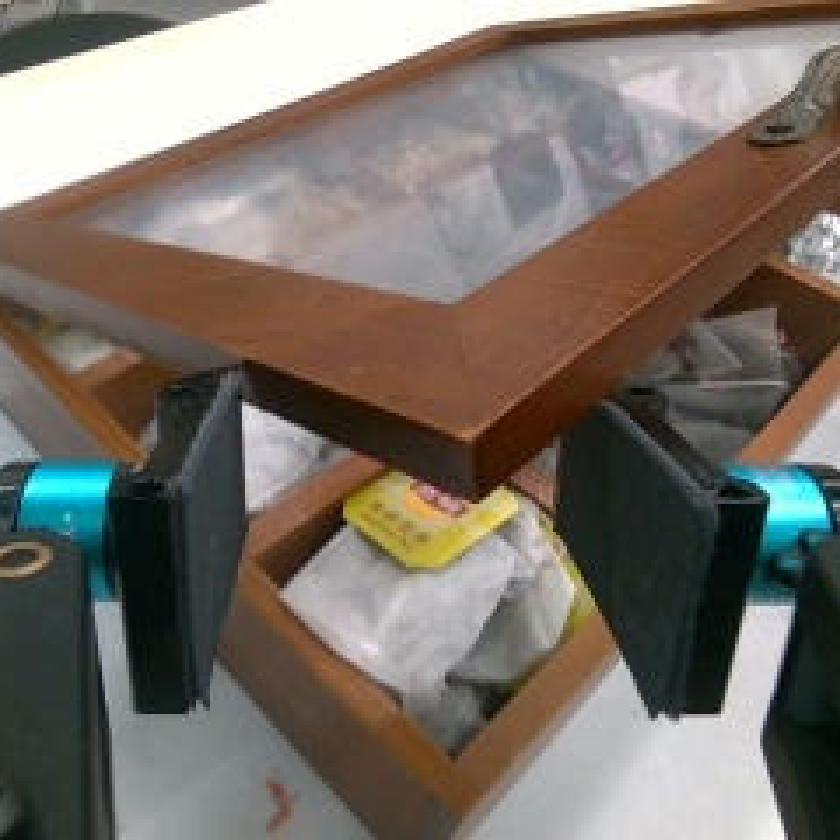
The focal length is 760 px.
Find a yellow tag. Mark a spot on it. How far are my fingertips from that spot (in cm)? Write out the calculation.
Where the fingertips would meet: pixel (401, 470), depth ≈ 11.4 cm
Yellow tag: pixel (411, 516), depth ≈ 16.3 cm
Forward = object depth - fingertip depth = 16.3 - 11.4 = 4.9 cm
Right of the fingertips ≈ 0.6 cm
Down from the fingertips ≈ 1.3 cm
Straight-line distance = √(forward² + right² + down²) = √(4.9² + 0.6² + 1.3²) = 5.1 cm
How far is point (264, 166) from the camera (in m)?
0.239
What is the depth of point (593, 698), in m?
0.190
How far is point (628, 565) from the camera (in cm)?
8.9
